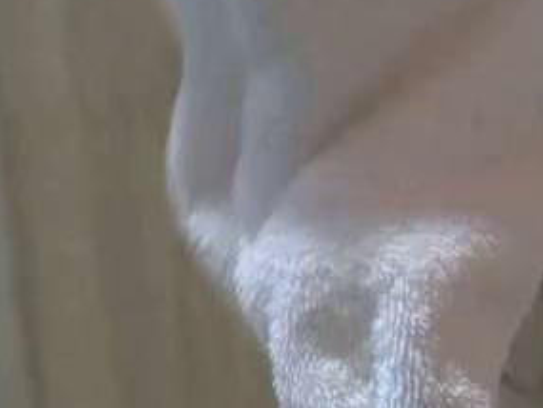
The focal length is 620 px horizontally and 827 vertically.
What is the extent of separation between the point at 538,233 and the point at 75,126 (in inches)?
38.81

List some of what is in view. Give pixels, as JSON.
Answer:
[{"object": "towel", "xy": [387, 227]}]

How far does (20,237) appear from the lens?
1016mm

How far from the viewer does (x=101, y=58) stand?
3.596ft

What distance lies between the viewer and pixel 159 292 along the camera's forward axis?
1103mm

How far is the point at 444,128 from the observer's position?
17.0 centimetres

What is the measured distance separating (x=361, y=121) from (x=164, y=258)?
96.6 cm

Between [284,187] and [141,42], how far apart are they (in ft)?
3.254

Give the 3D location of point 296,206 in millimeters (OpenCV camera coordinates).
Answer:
(8, 1, 179)

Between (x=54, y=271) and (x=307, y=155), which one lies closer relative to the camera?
(x=307, y=155)

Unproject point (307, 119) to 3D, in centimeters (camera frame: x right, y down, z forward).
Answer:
(1.1, -1.8, 17.5)

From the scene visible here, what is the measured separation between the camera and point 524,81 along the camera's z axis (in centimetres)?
16.7

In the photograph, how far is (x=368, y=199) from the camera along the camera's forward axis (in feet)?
0.556

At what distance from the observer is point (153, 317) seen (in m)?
1.094

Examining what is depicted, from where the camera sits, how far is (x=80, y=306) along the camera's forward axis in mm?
1046

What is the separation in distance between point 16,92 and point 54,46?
0.271 ft
